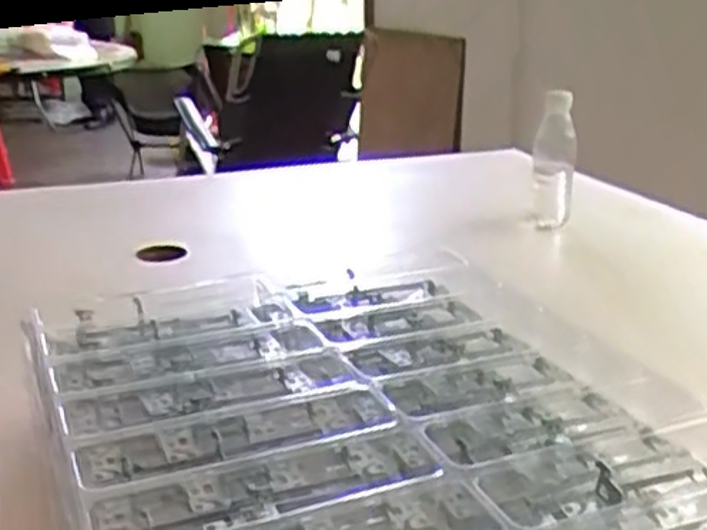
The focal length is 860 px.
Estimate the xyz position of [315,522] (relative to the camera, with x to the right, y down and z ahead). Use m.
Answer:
(-0.018, 0.120, 0.402)

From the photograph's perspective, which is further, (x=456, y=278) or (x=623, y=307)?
(x=623, y=307)

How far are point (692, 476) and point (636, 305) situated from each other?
1.856 feet

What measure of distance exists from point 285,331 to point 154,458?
0.145 metres

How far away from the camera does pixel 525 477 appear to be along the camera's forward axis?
43.5 cm

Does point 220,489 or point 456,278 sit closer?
point 220,489

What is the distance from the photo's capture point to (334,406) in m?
0.513

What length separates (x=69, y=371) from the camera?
0.563 m

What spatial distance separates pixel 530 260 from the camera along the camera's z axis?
108.2cm

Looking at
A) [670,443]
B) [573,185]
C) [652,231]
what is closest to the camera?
[670,443]

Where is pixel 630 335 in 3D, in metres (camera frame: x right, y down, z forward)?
(0.326, 0.083, 1.010)

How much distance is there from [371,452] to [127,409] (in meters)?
0.160

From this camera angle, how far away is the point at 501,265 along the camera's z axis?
3.497 feet

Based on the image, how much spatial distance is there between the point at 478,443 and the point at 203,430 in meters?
0.154

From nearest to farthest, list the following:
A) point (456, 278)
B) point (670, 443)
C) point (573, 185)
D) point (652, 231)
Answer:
point (670, 443) < point (456, 278) < point (652, 231) < point (573, 185)

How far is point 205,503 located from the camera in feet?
1.422

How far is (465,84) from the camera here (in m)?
2.505

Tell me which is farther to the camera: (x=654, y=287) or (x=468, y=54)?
(x=468, y=54)

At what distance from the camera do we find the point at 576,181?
106.7 centimetres

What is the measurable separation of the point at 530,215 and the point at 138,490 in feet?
2.395

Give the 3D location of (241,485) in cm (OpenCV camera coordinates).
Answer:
(-5.6, 11.0, 43.3)

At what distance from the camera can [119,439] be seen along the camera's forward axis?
1.519 feet

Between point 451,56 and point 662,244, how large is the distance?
78.16 inches
